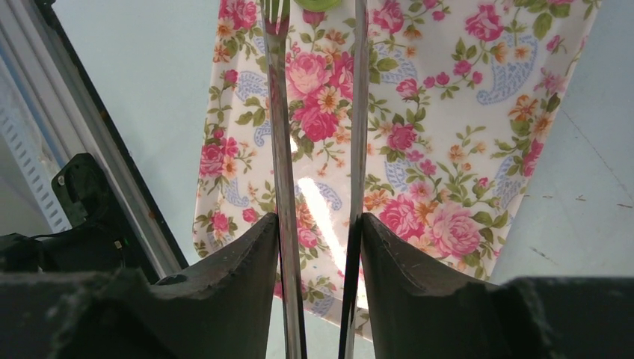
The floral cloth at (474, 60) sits 12.6 cm from the gripper's fingertips.
